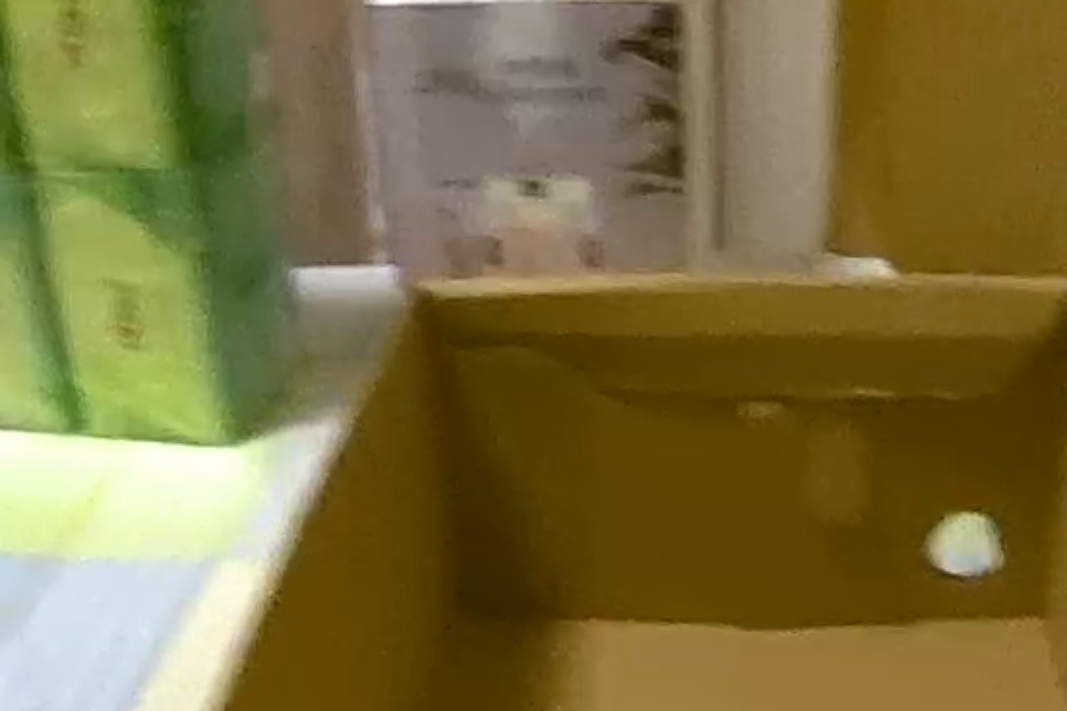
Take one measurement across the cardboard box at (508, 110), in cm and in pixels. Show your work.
Real size ≈ 14.7 cm
Edge pixels: (366, 116), (711, 103)
Size in pixels = √((711 - 366)² + (116 - 103)²) = 345 px
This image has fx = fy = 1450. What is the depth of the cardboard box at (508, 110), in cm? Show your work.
Depth = focal length · real size / size in pixels = 1450 · 14.7 / 345 = 61.8 cm
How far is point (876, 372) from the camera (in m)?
0.442
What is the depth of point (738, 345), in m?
0.442
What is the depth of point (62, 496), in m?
0.591
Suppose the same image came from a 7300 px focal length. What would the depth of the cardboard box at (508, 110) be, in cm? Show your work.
Depth = focal length · real size / size in pixels = 7300 · 14.7 / 345 = 311.0 cm
